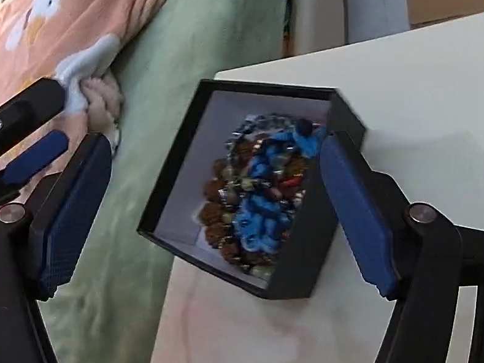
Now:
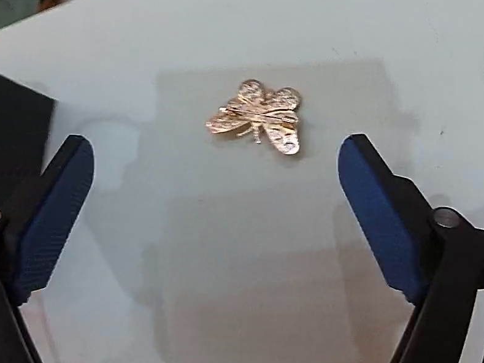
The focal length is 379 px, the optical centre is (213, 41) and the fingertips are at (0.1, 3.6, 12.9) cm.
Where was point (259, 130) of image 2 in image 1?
out of view
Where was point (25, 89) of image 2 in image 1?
[353, 116]
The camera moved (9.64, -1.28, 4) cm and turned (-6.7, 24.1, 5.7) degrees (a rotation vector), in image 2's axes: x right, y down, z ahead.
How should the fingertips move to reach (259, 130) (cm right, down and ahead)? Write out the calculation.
Match in image 1: out of view, so can't triangulate
Depth ≈ 16.1 cm
Right of the camera = (x - centre x) * depth / focal length = (259 - 213) * 16.1 / 379 = 2.0 cm
Down from the camera = (y - centre y) * depth / focal length = (130 - 41) * 16.1 / 379 = 3.8 cm
Offset = (right, down, depth) - fingertips = (2.0, 3.8, 16.1) - (0.1, 3.6, 12.9) = (1.9, 0.2, 3.2) cm
Between the fingers? no
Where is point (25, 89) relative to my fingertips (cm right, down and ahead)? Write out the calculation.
Match in image 1: (353, 116)
Lens distortion: too large to triangulate
Depth ≈ 18.8 cm
Right of the camera ≈ -10.3 cm
Down from the camera ≈ 2.6 cm
Offset = (right, down, depth) - fingertips = (-10.3, 2.6, 18.8) - (0.1, 3.6, 12.9) = (-10.4, -1.0, 5.9) cm
Between the fingers? no
